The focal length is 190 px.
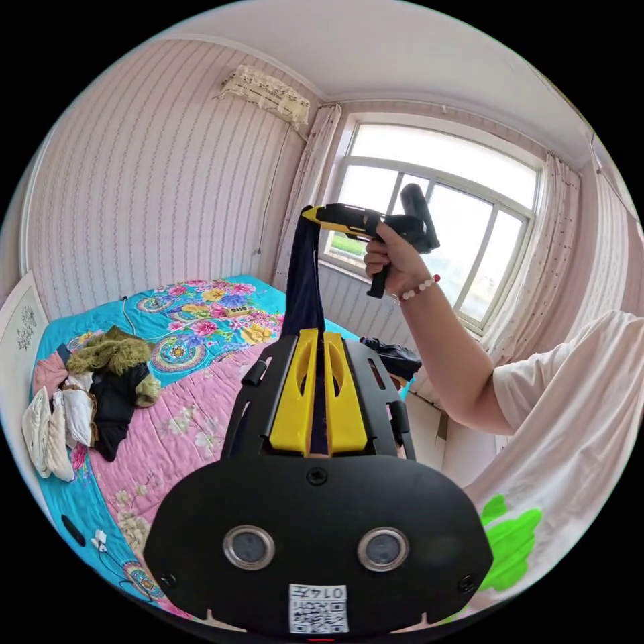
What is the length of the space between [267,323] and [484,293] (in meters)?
2.228

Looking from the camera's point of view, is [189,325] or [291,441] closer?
[291,441]

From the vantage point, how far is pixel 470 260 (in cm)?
155.9

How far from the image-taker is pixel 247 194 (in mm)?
1648

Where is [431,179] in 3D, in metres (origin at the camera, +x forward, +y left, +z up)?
(1.439, -1.123, 1.582)

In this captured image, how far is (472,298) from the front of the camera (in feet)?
5.573

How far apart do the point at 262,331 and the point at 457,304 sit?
2.000m

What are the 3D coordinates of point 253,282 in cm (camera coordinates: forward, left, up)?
(206.2, 83.1, 52.7)

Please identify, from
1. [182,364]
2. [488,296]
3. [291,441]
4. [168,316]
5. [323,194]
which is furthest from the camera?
[323,194]

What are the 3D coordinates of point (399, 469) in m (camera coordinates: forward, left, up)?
(0.046, -0.023, -0.044)

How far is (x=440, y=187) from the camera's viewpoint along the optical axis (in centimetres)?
145.1

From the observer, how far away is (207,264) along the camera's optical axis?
5.766 feet

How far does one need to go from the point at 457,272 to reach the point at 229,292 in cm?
237.0

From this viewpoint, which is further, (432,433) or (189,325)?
(432,433)

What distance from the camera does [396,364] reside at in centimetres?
96.9

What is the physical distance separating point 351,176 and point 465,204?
4.447 ft

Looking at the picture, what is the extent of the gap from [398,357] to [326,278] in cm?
156.3

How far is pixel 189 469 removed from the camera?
46.5 centimetres

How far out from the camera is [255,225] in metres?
1.954

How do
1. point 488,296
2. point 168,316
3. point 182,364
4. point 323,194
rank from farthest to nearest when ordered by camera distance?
point 323,194, point 488,296, point 168,316, point 182,364

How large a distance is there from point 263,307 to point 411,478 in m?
1.716

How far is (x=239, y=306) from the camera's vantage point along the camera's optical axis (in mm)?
1537
